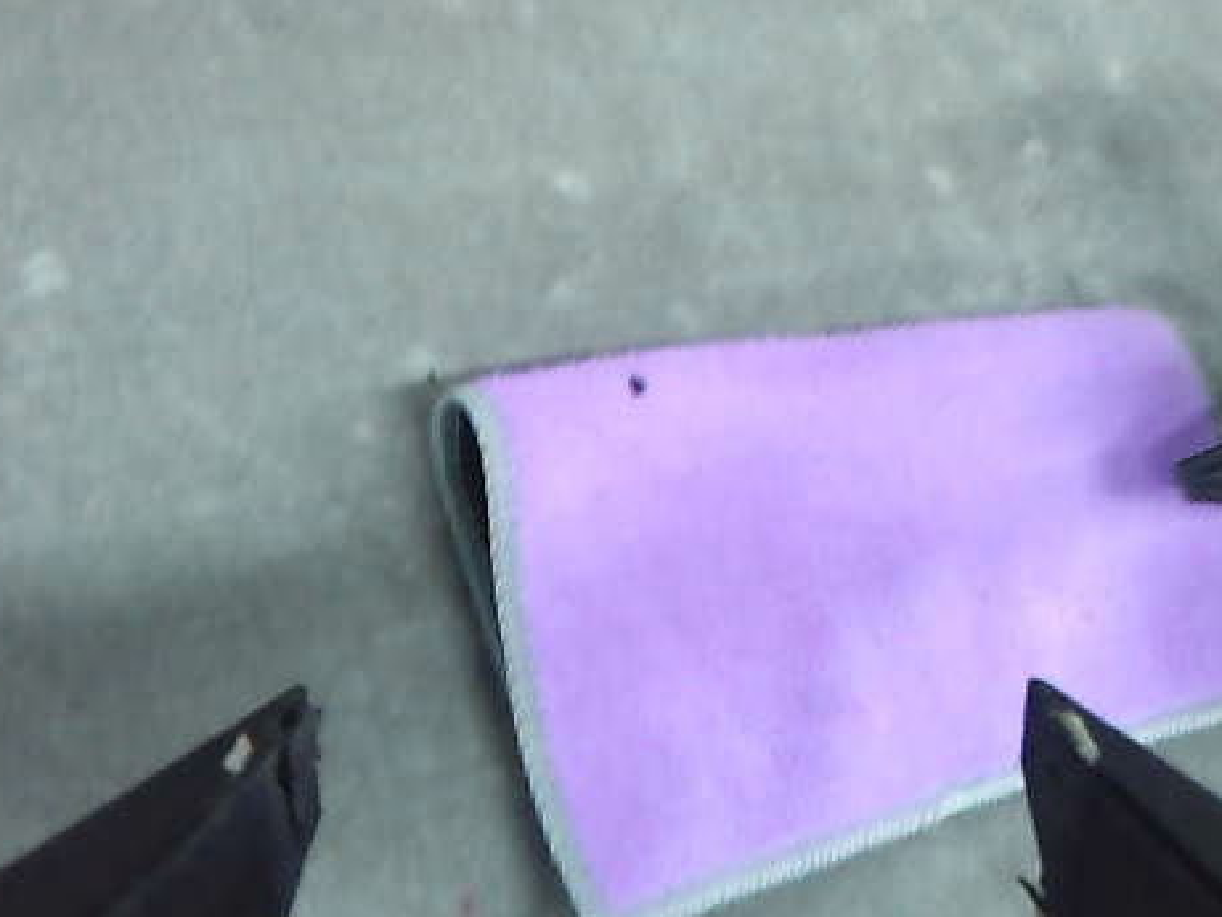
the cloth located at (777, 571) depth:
29.2 cm
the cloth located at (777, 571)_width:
12.6 cm
